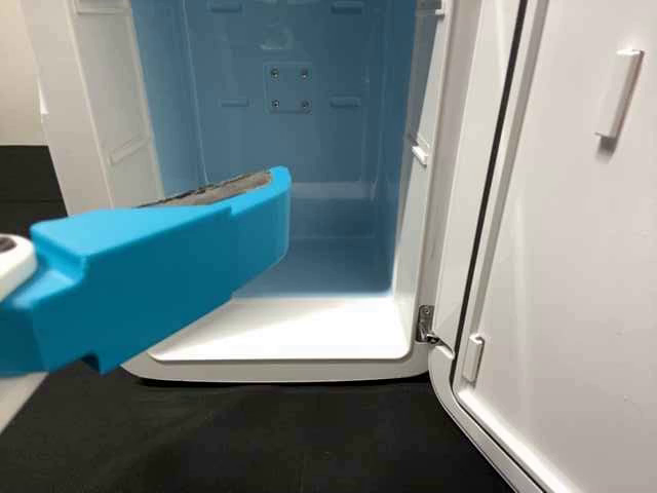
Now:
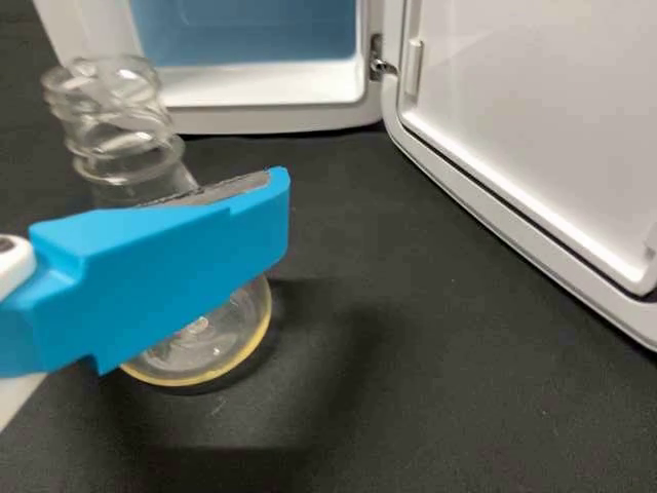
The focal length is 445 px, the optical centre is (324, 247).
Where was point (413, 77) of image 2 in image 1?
[471, 367]
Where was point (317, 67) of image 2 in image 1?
[352, 304]
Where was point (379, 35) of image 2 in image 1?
[430, 306]
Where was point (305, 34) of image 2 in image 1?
[332, 255]
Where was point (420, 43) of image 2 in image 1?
[481, 340]
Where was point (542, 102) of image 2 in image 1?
[645, 471]
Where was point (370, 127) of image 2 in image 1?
[412, 378]
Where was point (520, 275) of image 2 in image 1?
out of view
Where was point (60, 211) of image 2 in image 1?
out of view
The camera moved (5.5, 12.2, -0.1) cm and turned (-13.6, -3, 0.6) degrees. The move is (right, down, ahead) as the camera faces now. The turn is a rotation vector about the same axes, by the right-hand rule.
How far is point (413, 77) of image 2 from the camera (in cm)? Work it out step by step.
Match in image 1: (471, 367)
Lens distortion: small
Corrected for the turn = (471, 367) rotated by (13.6, 3, -0.6) degrees = (493, 258)
Shift in y = 258 - 77 = 181 px
Pixels from centre = 258 - 247 = 11 px
Depth = (focal length * move down - pixels from centre * move ahead) / shift = (445 * 12.2 - 11 * (-0.1)) / 181 = (5429 - (-1.1)) / 181 = 5430.1 / 181 = 30.0 cm
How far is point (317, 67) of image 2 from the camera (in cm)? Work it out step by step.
Match in image 1: (352, 304)
Lens distortion: small
Corrected for the turn = (352, 304) rotated by (13.6, 3, -0.6) degrees = (376, 197)
Shift in y = 197 - 67 = 130 px
Pixels from centre = 197 - 247 = -50 px
Depth = (focal length * move down - pixels from centre * move ahead) / shift = (445 * 12.2 - (-50) * (-0.1)) / 130 = (5429 - 5) / 130 = 5424 / 130 = 41.7 cm
